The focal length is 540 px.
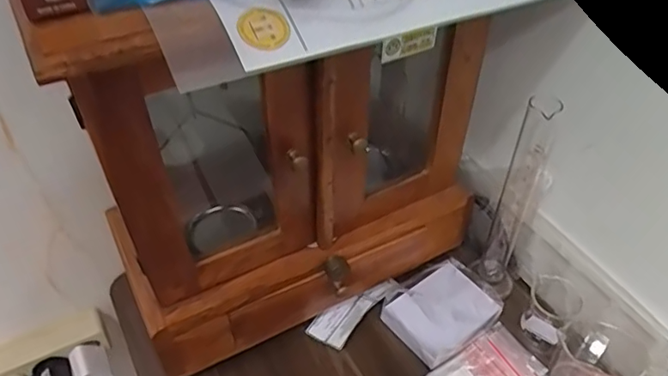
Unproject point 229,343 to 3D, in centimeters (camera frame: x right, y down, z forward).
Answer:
(-10.9, 16.3, 56.5)

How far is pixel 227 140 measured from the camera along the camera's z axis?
0.61 m

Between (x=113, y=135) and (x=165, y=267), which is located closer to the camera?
(x=113, y=135)

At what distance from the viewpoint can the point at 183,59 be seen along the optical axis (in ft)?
1.07

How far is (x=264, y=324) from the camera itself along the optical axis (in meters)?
0.57

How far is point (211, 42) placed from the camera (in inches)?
12.83

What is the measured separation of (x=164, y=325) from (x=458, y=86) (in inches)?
13.99

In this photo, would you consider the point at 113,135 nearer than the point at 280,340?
Yes

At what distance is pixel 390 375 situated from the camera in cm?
58.1

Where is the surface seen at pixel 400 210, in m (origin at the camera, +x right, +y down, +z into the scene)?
(0.073, 0.025, 0.593)

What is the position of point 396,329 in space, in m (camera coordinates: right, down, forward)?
(0.070, 0.160, 0.611)

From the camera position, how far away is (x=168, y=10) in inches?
12.98

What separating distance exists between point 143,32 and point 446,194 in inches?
15.95

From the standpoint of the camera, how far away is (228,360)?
579mm

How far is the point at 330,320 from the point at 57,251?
0.32m

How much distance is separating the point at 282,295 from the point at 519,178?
278 mm

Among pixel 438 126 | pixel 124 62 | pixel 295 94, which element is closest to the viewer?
pixel 124 62

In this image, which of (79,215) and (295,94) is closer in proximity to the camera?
(295,94)

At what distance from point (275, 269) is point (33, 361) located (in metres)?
0.35

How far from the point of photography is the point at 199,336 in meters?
0.53

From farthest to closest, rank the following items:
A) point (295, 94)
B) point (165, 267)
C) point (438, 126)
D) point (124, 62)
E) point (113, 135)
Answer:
point (438, 126), point (165, 267), point (295, 94), point (113, 135), point (124, 62)

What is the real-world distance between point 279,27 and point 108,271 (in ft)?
1.61

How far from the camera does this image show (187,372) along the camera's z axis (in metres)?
0.56
